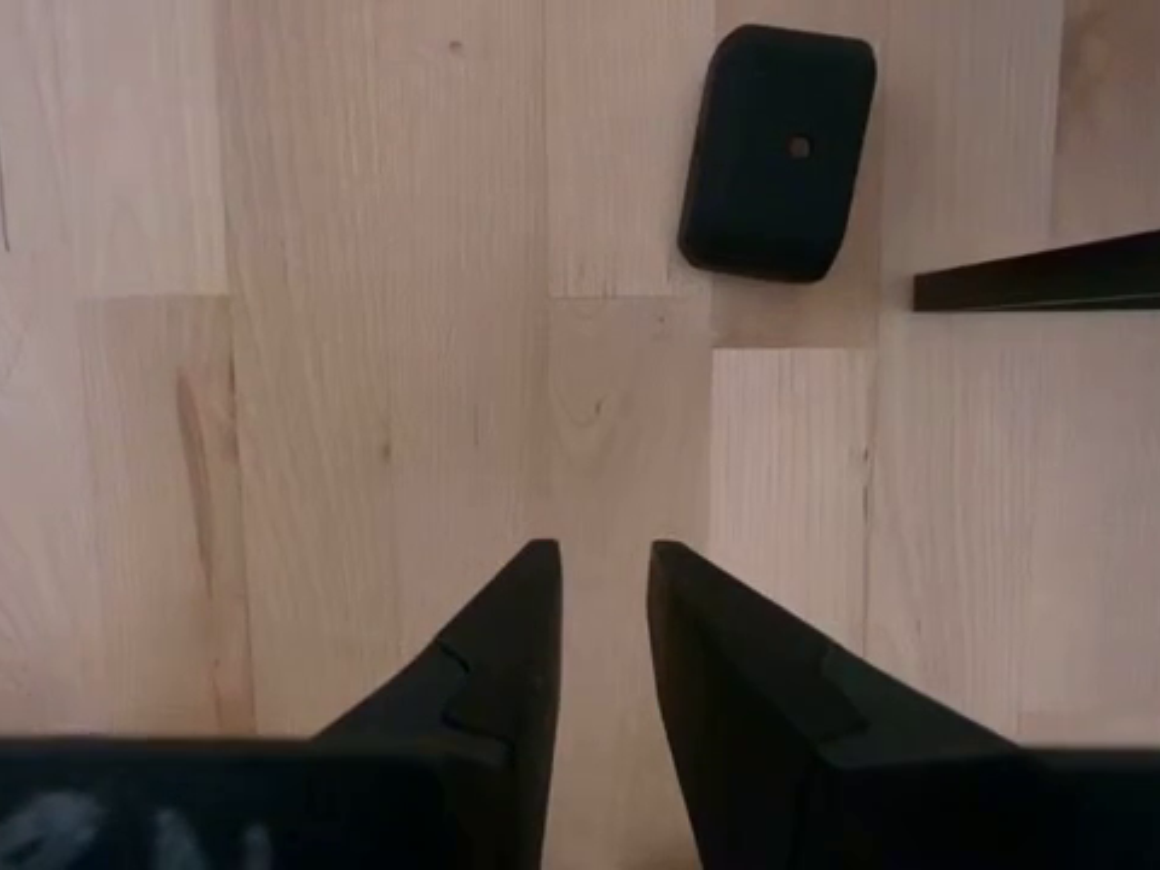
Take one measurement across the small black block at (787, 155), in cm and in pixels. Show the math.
Actual span ≈ 4.1 cm
Edge pixels: (697, 140), (857, 167)
Apparent span = √((857 − 697)² + (167 − 140)²) = 162 px
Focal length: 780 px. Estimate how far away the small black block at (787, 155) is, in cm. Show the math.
Distance from the camera = focal length × actual span ÷ apparent span = 780 × 4.1 ÷ 162 = 19.7 cm
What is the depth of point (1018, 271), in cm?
18.6
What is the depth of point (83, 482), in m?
0.240
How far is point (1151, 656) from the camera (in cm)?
23.6
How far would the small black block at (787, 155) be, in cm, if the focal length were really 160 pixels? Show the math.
Distance from the camera = focal length × actual span ÷ apparent span = 160 × 4.1 ÷ 162 = 4.0 cm
